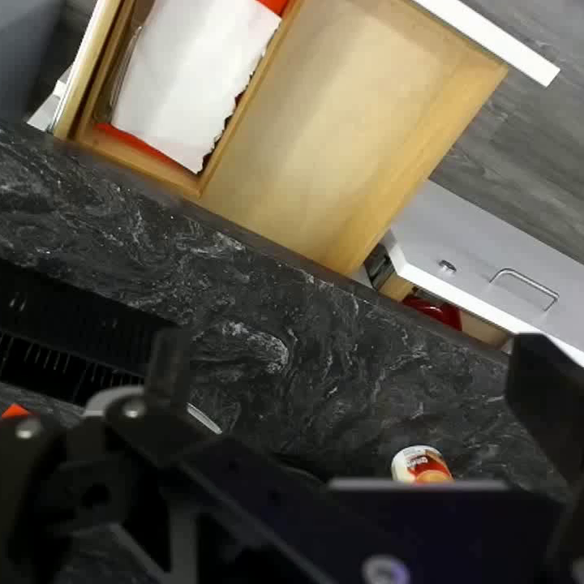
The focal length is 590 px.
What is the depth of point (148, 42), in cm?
64.0
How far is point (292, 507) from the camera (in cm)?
8.3
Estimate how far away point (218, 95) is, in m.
0.661
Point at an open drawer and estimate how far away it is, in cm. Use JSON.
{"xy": [349, 105], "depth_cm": 68.9}
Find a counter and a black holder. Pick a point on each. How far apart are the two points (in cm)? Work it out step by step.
Counter: at (137, 219), depth ≈ 60.2 cm
Black holder: at (57, 307), depth ≈ 60.4 cm
Offset in the image plane ≈ 12.1 cm
Depth offset = 60.4 - 60.2 = 0.2 cm
Distance = sqrt(offset in the image plane^2 + depth offset^2) = sqrt(12.1^2 + 0.2^2) = 12.1 cm
